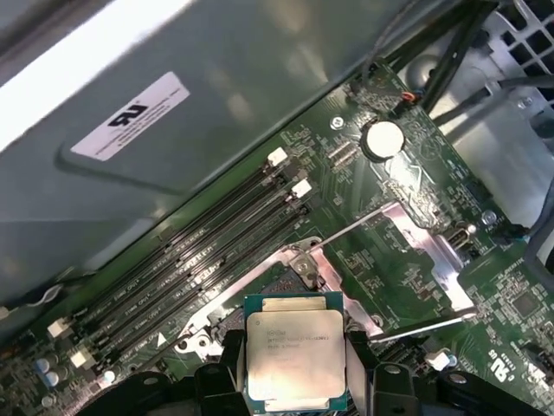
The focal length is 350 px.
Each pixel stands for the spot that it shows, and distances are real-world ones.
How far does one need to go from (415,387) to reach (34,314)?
0.645ft

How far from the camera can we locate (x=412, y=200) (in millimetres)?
196

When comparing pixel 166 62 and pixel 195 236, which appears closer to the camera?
pixel 166 62

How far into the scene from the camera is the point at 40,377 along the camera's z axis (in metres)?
0.198

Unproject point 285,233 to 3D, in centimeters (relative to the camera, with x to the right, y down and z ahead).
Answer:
(0.6, 1.2, 19.5)

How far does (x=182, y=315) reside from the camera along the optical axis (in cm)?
19.6

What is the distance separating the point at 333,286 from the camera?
184mm

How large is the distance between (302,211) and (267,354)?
7.7 cm

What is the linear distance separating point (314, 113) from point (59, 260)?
148 mm

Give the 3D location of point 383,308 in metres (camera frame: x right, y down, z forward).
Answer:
(0.062, 0.055, 0.195)

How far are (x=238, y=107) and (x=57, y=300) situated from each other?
0.156m

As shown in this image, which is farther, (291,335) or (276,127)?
(276,127)

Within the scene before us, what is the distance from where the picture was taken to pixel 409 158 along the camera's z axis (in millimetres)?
196

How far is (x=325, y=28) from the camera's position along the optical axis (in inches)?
4.60

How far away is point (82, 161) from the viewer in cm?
8.7

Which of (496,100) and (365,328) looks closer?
(365,328)

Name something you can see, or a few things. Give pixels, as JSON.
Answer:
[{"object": "cpu cover", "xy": [431, 250]}]

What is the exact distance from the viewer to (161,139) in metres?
0.107
